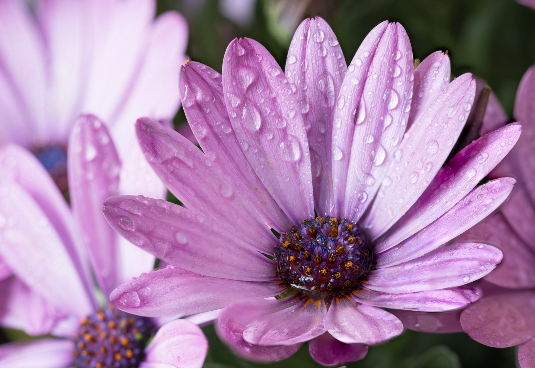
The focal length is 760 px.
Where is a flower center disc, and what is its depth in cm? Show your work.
Location: (323, 257)
Edge pixels: (276, 258), (372, 255)
Apparent span = sqrt((372 - 276)**2 + (258 - 255)**2) = 96 px
Physical span ~ 1.3 cm
Distance = focal length * physical span / apparent span = 760 * 1.3 / 96 = 10.3 cm
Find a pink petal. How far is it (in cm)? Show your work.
Location: (316, 97)
Edge pixels: (312, 18), (323, 212)
Apparent span = sqrt((323 - 312)**2 + (212 - 18)**2) = 194 px
Physical span ~ 2.5 cm
Distance = focal length * physical span / apparent span = 760 * 2.5 / 194 = 9.8 cm
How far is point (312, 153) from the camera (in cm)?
10.2
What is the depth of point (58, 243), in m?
0.113
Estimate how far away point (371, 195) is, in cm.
10.2
